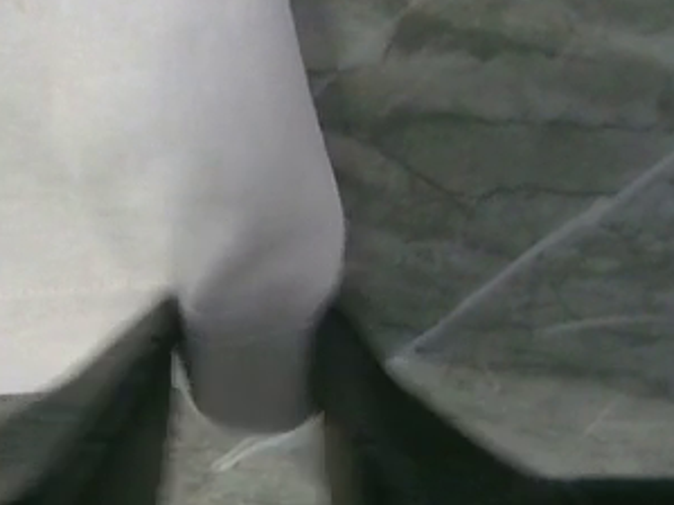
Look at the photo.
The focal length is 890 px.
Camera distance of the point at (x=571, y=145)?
about 4.8 inches
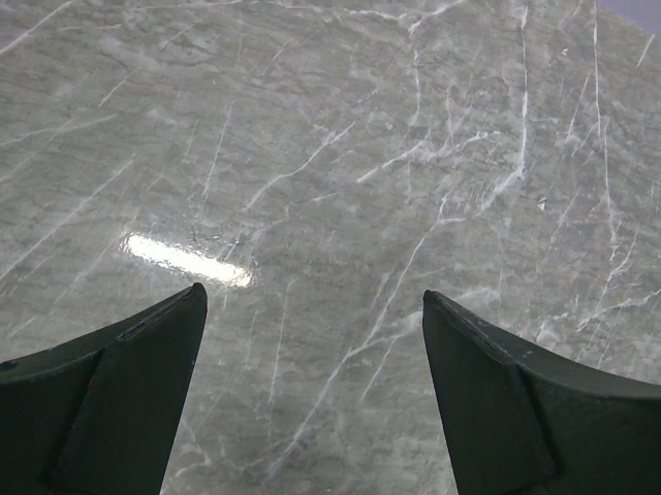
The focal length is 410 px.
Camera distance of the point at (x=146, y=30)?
about 13.3 inches
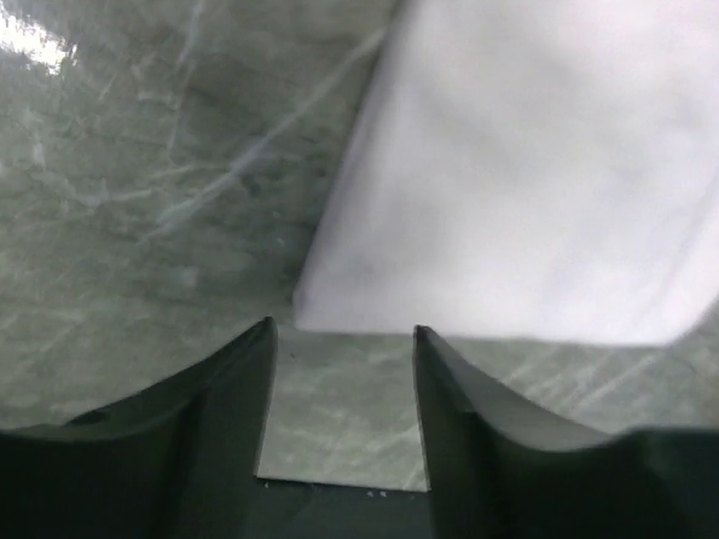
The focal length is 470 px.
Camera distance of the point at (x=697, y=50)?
about 6.5 inches
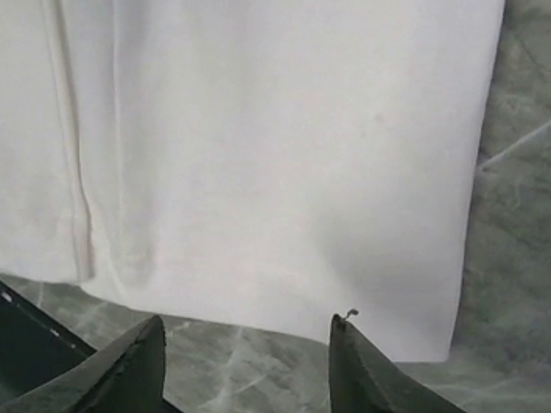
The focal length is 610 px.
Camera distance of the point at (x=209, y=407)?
about 10.0 inches
